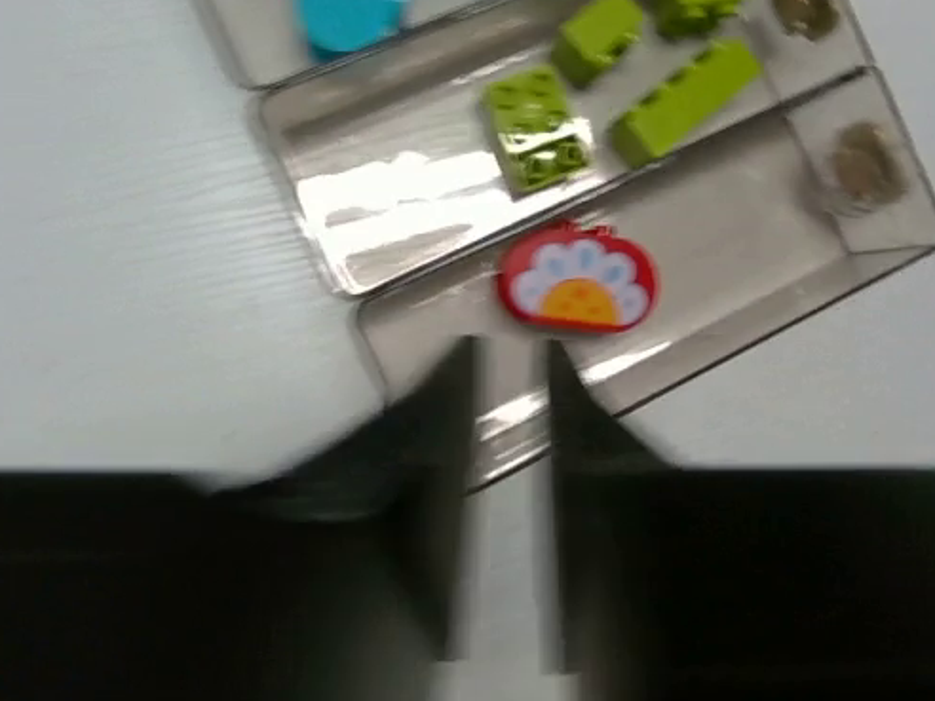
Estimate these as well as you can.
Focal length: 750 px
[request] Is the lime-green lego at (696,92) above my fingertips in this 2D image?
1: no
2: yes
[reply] 2
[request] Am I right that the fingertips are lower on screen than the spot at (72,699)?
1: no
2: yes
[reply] 1
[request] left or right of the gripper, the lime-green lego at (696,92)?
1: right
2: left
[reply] 1
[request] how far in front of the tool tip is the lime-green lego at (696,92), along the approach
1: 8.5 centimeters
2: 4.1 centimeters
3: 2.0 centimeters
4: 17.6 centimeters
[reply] 4
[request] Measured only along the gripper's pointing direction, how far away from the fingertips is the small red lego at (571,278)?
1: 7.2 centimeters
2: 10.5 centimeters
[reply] 2
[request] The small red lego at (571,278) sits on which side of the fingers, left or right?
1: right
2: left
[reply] 1
